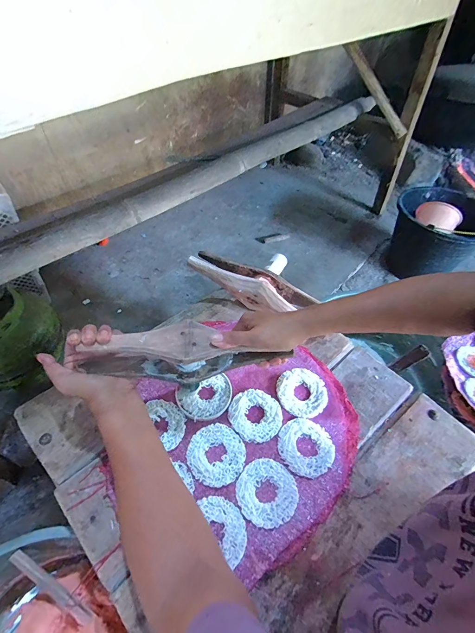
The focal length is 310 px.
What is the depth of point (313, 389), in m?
0.504
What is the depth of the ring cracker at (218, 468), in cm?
43.7
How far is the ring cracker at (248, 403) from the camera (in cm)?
47.8
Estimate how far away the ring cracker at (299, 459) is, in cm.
45.5
